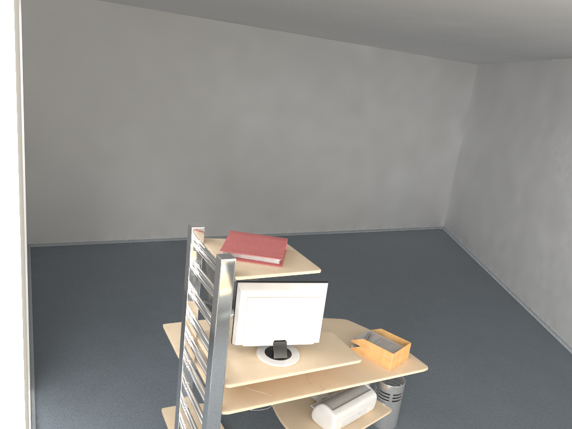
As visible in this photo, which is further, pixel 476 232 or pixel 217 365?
pixel 476 232

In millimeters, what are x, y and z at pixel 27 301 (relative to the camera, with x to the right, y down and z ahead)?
(-1749, 587, 3347)

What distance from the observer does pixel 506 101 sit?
7346mm

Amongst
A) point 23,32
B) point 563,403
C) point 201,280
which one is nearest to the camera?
point 201,280

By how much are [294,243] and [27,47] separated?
14.0ft

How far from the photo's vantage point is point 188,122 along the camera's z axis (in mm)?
6624

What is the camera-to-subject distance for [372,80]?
25.4ft

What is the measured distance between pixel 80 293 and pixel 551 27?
490 cm

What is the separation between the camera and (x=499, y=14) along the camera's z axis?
3.48 metres

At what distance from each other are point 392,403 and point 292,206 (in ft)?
14.7

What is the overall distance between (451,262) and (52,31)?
615 cm

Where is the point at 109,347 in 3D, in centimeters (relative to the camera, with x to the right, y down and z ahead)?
(-152, 114, 425)

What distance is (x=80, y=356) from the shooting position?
407 cm

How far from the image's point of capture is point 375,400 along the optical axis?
334 centimetres

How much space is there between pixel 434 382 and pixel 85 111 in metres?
4.92

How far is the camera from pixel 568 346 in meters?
5.21

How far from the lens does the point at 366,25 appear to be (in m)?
5.03

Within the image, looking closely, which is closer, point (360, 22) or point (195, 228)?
point (195, 228)

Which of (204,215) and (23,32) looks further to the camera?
(204,215)

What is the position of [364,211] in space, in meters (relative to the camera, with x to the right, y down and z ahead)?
(1.33, -0.04, 8.43)

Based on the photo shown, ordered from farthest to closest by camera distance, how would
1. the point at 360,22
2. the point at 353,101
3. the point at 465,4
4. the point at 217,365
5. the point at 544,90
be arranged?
the point at 353,101, the point at 544,90, the point at 360,22, the point at 465,4, the point at 217,365

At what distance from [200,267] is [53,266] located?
12.4 ft

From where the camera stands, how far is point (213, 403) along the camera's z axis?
246cm
